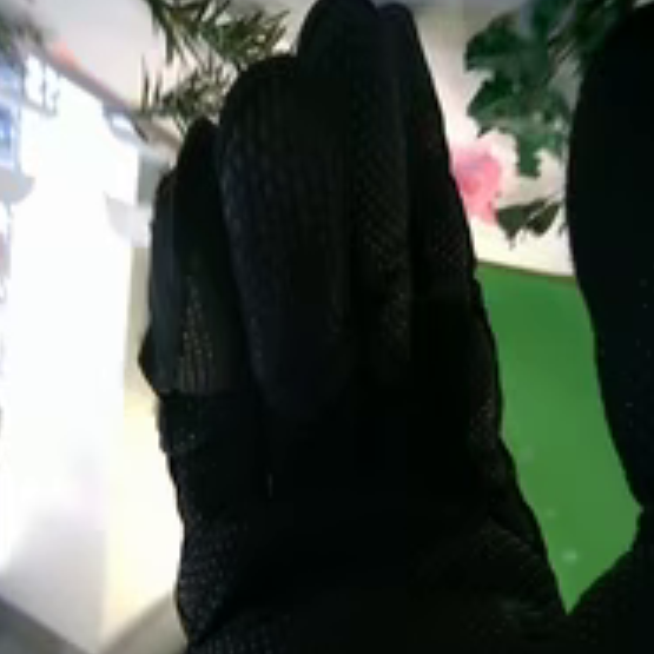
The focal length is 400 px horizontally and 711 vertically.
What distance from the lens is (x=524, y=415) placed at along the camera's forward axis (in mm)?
1124

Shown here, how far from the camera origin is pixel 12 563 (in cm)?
276.0

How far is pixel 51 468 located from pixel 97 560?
46.2cm

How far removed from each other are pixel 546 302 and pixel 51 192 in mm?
2935

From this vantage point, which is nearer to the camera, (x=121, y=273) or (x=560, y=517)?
(x=560, y=517)

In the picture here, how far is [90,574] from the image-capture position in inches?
103.52

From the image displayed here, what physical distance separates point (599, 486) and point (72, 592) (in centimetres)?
293.5

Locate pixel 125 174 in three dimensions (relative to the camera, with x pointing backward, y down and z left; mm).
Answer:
(-2577, -542, 1267)

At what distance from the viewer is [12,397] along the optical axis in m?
2.77

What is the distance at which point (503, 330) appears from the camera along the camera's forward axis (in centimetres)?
113.8

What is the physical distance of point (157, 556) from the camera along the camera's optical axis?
3.01 meters

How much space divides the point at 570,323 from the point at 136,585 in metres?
2.84

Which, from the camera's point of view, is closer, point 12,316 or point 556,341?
point 556,341

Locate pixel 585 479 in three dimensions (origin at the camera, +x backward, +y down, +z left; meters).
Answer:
(-1.086, 0.242, -0.730)

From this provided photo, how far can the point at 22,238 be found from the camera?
274.5 cm

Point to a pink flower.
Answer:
[479, 178]

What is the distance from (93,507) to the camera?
2621 millimetres
